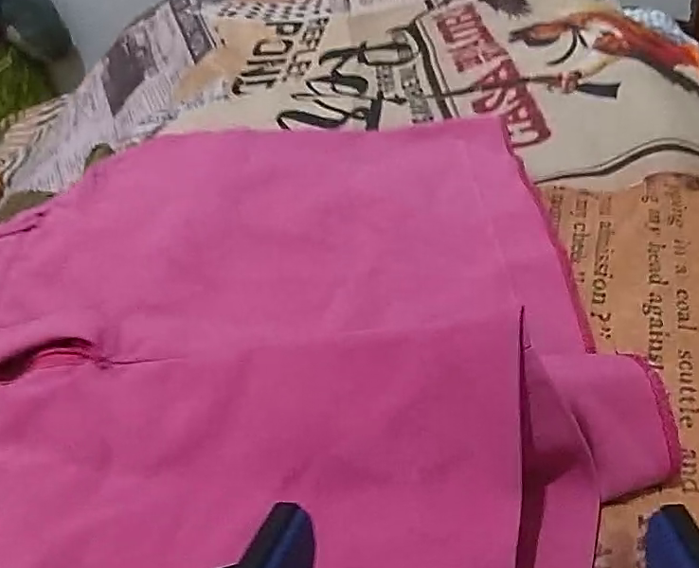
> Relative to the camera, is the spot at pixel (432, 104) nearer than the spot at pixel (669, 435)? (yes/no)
no
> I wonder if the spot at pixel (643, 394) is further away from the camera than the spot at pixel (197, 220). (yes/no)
no
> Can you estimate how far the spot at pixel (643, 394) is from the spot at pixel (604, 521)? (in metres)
0.040
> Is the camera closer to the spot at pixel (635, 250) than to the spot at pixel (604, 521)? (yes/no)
no
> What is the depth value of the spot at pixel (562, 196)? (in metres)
0.258
